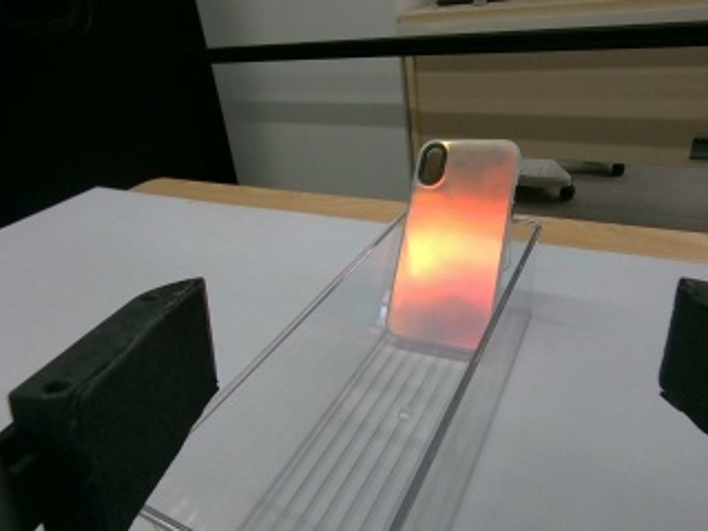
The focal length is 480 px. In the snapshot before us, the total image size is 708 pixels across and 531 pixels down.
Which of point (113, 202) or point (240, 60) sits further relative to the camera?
point (240, 60)

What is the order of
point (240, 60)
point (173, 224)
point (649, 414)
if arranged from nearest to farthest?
point (649, 414), point (173, 224), point (240, 60)

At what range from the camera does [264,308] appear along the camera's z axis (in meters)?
0.398

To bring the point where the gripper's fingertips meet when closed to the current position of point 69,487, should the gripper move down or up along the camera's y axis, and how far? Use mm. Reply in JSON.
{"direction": "down", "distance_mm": 20}

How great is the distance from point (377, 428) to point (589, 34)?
950 millimetres

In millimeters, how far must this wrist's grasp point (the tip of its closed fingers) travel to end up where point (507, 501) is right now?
164

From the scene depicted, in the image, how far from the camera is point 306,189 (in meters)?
1.880

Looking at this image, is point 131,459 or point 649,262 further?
point 649,262

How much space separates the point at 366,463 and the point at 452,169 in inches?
7.83

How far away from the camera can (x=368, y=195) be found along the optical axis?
1.757 metres

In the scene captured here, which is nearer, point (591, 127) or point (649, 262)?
point (649, 262)

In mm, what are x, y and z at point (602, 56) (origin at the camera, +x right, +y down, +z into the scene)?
(640, -538, 1180)

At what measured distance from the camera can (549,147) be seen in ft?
4.486

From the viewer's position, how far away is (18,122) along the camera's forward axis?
3.892 feet

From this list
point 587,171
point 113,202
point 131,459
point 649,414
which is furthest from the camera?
point 587,171

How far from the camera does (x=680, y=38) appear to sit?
83.4 cm

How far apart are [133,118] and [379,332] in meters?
1.373

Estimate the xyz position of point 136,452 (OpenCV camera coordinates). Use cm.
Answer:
(-3.0, 2.6, 6.9)

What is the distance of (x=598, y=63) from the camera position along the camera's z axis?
119.1 cm

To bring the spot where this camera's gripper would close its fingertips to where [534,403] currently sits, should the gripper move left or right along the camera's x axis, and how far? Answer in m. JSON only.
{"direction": "right", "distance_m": 0.086}

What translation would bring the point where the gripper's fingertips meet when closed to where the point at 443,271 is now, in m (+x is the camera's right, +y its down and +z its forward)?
(0.043, -0.003, 0.210)

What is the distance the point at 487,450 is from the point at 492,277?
109 millimetres

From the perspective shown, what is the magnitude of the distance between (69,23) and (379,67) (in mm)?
825

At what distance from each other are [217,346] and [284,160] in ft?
5.143

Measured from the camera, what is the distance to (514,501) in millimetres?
222

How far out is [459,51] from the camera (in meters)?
1.050

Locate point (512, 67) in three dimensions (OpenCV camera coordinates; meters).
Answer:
(0.443, -0.554, 1.306)
